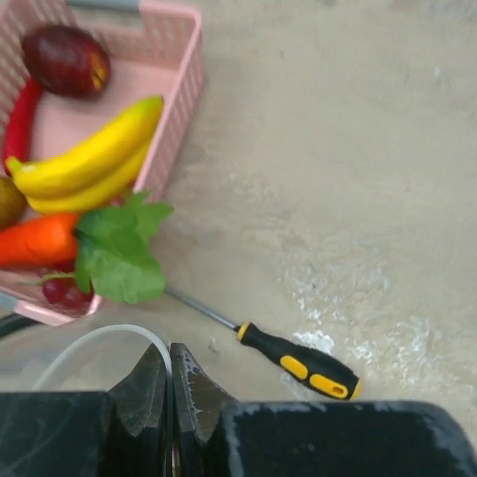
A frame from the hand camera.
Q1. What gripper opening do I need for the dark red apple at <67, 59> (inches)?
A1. Around 3.3 in, I'd say.

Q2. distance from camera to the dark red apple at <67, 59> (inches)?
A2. Its depth is about 16.2 in.

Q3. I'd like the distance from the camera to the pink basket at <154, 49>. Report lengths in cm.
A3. Roughly 43.4 cm.

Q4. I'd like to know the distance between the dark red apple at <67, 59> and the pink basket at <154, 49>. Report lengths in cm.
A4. 8.8 cm or so.

